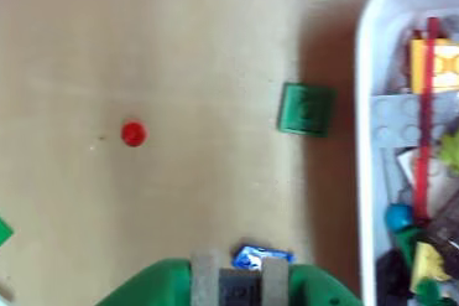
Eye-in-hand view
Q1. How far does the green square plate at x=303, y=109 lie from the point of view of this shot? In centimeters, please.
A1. About 15.2 cm

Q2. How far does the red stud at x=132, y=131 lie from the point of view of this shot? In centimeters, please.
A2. About 16.0 cm

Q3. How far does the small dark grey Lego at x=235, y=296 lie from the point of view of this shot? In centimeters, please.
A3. About 10.7 cm

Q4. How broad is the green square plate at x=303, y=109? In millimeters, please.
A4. About 18 mm

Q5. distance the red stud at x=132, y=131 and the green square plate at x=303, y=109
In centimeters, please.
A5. About 6.2 cm

